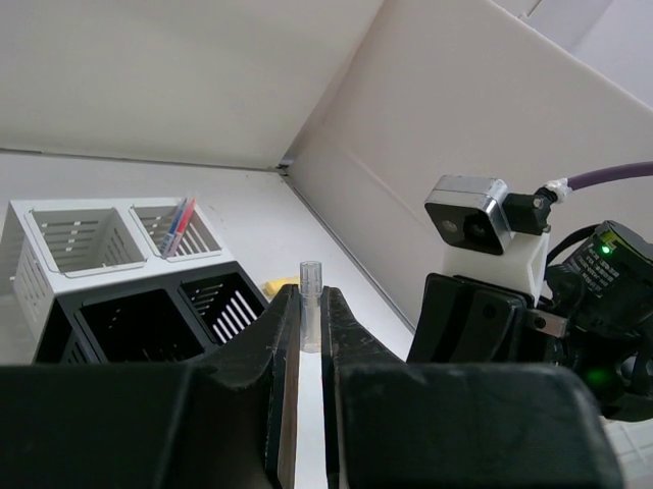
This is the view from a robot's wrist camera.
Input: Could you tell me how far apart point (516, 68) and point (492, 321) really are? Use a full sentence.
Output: The estimated distance from point (492, 321) to point (516, 68) is 66.7 centimeters.
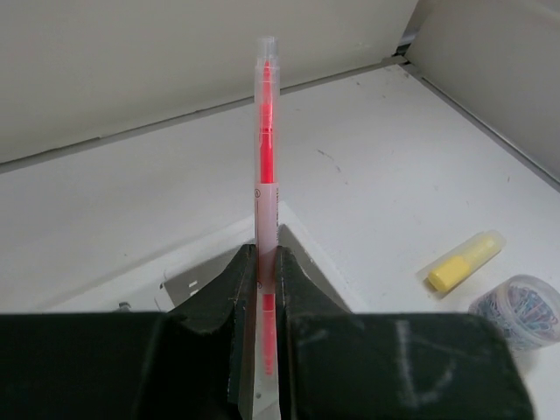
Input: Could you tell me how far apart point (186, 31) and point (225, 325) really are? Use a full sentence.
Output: The estimated distance from point (225, 325) to point (186, 31) is 38.3 centimeters.
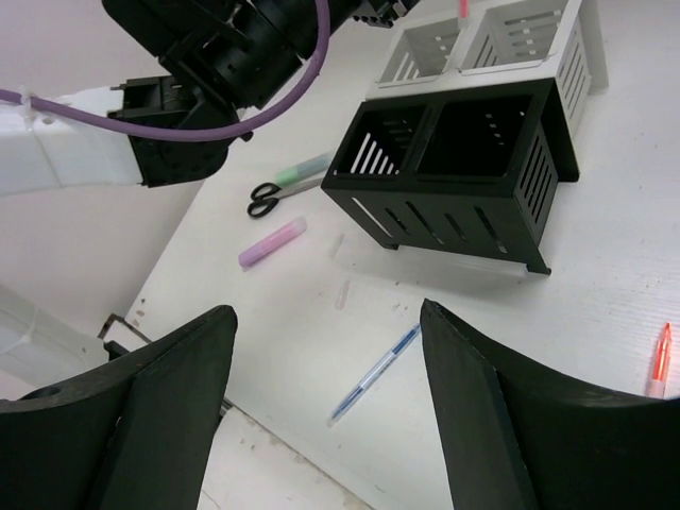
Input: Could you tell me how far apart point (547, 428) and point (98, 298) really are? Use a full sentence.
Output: The estimated distance from point (98, 298) to point (547, 428) is 86.7 centimeters.
